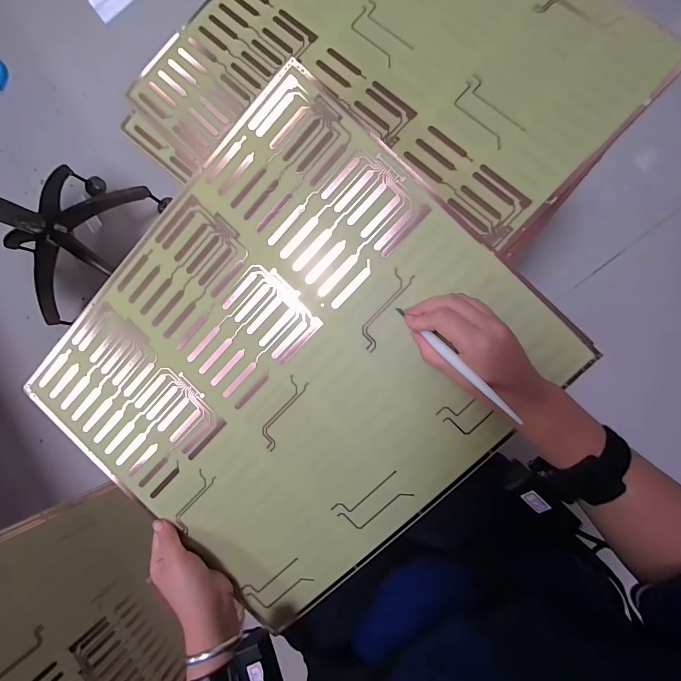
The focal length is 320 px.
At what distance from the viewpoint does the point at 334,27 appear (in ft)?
1.255

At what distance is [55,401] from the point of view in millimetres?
396

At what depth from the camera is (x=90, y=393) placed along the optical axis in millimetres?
391

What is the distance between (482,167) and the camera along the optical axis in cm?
34.5

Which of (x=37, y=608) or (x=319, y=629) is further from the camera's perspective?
(x=37, y=608)

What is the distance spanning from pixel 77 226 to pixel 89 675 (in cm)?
91.4

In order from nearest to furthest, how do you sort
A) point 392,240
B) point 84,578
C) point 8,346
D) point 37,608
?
point 392,240, point 37,608, point 84,578, point 8,346

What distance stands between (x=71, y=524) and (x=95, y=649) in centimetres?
23.7

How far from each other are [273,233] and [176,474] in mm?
308

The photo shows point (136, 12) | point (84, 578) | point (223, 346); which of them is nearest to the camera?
point (223, 346)

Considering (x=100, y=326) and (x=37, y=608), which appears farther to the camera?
(x=37, y=608)

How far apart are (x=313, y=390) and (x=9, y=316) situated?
1221 millimetres

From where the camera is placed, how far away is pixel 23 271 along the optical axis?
3.332 ft

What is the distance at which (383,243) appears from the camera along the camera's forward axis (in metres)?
0.330

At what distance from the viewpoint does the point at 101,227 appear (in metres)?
0.831

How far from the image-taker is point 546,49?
0.335 m

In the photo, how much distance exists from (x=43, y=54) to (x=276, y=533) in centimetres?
184.7

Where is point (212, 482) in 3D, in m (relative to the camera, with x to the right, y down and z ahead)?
(-0.152, 0.167, 0.383)

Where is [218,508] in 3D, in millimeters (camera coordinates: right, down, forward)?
(-145, 200, 384)

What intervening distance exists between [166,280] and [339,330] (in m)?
0.204

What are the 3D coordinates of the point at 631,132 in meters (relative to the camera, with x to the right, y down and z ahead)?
(1.271, -0.906, 1.413)

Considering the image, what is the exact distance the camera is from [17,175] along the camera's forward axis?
40.03 inches
